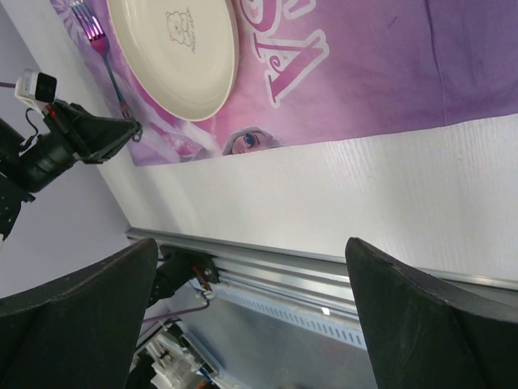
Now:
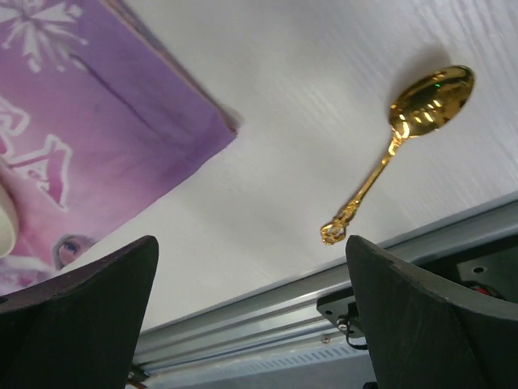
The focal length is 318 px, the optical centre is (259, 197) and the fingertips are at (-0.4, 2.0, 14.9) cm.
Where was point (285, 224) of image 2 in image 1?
[490, 219]
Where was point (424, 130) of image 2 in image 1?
out of view
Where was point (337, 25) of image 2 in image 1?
out of view
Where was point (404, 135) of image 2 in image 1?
out of view
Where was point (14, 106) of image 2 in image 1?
out of view
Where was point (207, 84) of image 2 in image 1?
out of view
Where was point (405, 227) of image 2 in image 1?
out of view
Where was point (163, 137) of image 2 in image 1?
[440, 76]
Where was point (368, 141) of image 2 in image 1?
out of view
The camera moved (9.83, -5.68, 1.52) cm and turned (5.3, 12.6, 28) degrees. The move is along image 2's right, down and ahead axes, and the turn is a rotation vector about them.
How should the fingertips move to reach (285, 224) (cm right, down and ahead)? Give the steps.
Same point in image 1: (490, 219)
Lens distortion: small
Corrected for the turn = (490, 219) rotated by (-5.3, -12.6, -28) degrees = (390, 161)
Shift in x = 390 − 285 = 105 px
Pixels from centre = 390 − 259 = 131 px
Depth = (focal length × move right − pixels from centre × move ahead) ÷ shift = (318 × 9.83 − 131 × 1.52) ÷ 105 = (3125.94 − 199.12) ÷ 105 = 2926.82 ÷ 105 = 27.9 cm
Right of the camera = (x − centre x) × depth ÷ focal length = (285 − 259) × 27.9 ÷ 318 = 2.3 cm
Down from the camera = (y − centre y) × depth ÷ focal length = (224 − 197) × 27.9 ÷ 318 = 2.4 cm
From the fingertips = (right, down, depth) − fingertips = (2.3, 2.4, 27.9) − (-0.4, 2.0, 14.9) = (2.7, 0.4, 13.0) cm
Is that point where the fingertips would close? no
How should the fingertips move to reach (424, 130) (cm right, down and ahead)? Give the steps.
Same point in image 1: out of view, so can't triangulate
Depth ≈ 18.6 cm
Right of the camera ≈ 9.8 cm
Down from the camera ≈ -4.0 cm
From the fingertips = (right, down, depth) − fingertips = (9.8, -4.0, 18.6) − (-0.4, 2.0, 14.9) = (10.2, -6.0, 3.7) cm
Is that point where the fingertips would close? no
